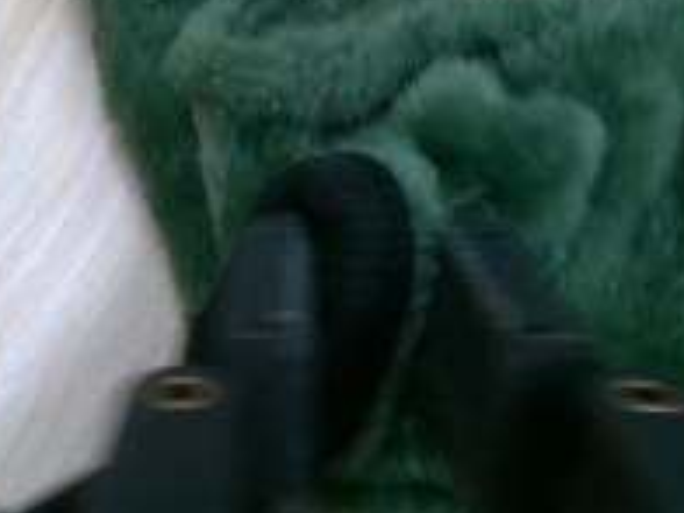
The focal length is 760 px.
1. Roughly how far is the point at (113,340) from the black elastic cuff at (354,242) in the actual scene, in mm? Roughly is fine. Don't use digits.
sixty-five millimetres
2. Let me know the depth of the point at (113,340). I need it in mm. Roughly is fine. Don't use digits.
one hundred forty-three millimetres
3. Tell me: the point at (340,113) or the black elastic cuff at (354,242), which is nearer the camera?
the black elastic cuff at (354,242)
4. Are the camera and the point at (608,458) separated by more than 36 millimetres?
yes
5. Along the viewing direction, how far away is the point at (284,378), in mm? Roughly is fine. Don't use digits.
seventy-eight millimetres
6. From this vantage point, how far off is the point at (50,78), in mm? Roughly is fine. Don't use digits.
one hundred sixty-two millimetres
7. distance from camera to the point at (546,57), in mm? Roughly is fine. Don't use digits.
one hundred thirty-one millimetres
